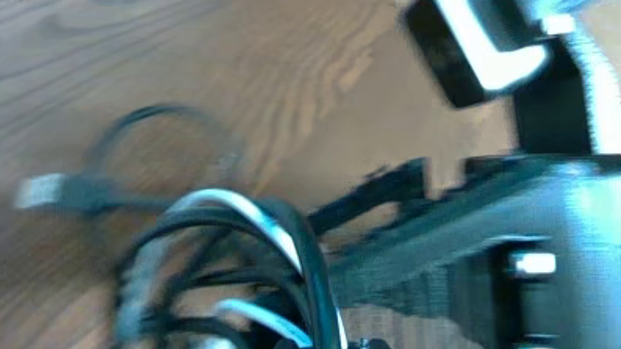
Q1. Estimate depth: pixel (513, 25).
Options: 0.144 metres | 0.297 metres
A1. 0.144 metres

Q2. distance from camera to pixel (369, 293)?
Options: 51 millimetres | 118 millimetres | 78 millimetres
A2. 118 millimetres

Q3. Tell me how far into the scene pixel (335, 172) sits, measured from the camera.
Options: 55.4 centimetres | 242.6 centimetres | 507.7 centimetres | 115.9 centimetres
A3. 55.4 centimetres

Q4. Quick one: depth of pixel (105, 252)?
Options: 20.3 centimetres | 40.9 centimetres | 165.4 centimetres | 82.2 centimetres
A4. 40.9 centimetres

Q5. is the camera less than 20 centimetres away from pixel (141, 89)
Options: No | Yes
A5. No

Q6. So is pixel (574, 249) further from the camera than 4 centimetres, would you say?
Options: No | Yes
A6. Yes

